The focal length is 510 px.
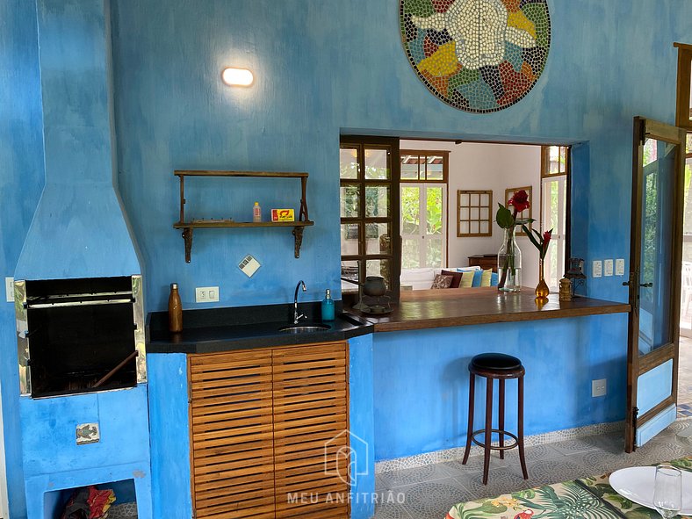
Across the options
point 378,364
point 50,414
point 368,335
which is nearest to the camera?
point 50,414

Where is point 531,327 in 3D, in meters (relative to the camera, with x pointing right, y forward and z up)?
(1.25, 3.45, -0.45)

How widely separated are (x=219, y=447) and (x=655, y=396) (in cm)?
300

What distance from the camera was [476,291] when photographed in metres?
3.84

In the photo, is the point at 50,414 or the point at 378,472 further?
the point at 378,472

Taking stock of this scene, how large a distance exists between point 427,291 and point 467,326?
2.28 feet

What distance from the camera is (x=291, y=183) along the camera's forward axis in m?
2.89

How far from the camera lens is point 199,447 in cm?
235

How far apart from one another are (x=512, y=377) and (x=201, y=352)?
1.71 m

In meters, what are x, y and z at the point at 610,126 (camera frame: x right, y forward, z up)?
(1.83, 3.54, 0.92)

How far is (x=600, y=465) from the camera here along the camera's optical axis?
3.17 meters

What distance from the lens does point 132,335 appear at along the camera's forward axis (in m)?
2.59

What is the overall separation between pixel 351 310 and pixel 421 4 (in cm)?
186

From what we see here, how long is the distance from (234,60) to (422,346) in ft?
6.53

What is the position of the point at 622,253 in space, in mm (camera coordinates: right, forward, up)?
(1975, 3678, 44)

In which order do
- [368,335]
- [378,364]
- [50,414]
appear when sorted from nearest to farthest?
1. [50,414]
2. [368,335]
3. [378,364]

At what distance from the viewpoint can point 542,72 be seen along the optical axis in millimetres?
3320

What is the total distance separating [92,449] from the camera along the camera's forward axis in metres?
2.23

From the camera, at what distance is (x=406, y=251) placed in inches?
354

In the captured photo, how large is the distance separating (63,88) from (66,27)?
0.84ft

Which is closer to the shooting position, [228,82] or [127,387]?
[127,387]

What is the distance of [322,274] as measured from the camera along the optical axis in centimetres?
297

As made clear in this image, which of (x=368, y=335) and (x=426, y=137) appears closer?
(x=368, y=335)
